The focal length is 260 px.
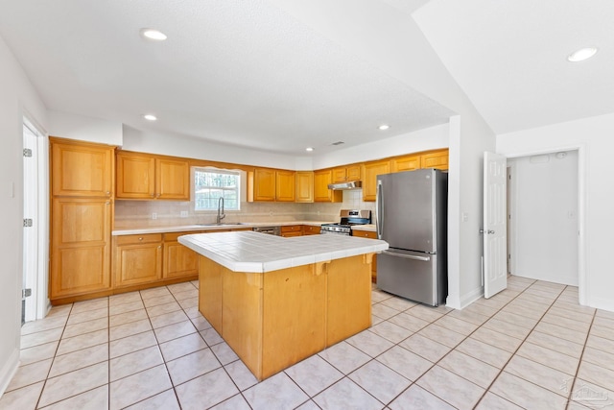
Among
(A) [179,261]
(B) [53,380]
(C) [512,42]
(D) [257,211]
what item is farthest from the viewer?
(D) [257,211]

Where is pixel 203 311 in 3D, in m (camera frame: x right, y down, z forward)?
(-1.14, 1.18, 2.88)

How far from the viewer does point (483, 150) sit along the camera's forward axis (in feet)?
11.8

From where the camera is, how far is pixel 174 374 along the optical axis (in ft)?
6.20

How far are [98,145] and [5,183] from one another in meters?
1.82

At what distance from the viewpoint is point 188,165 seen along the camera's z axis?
4453mm

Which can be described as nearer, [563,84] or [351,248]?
[351,248]

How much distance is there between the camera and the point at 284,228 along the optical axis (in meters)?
5.30

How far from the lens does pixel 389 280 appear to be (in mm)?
3635

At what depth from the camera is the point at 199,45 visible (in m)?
1.86

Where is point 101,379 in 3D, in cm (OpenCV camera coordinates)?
(-145, 123, 184)

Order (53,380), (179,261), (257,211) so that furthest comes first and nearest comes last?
(257,211), (179,261), (53,380)

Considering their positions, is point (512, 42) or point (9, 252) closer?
point (9, 252)

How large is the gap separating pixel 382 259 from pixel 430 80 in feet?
7.62

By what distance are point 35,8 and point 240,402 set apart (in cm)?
268

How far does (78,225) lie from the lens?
328 cm

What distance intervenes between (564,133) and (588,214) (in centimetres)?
105

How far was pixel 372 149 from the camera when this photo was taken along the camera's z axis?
4.58m

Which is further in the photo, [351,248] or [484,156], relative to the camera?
[484,156]

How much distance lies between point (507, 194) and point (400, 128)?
2.53 meters

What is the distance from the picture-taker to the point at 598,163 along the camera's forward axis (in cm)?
312

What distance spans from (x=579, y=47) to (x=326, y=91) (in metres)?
2.32

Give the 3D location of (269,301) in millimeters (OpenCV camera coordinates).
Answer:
(-275, 696, 1890)
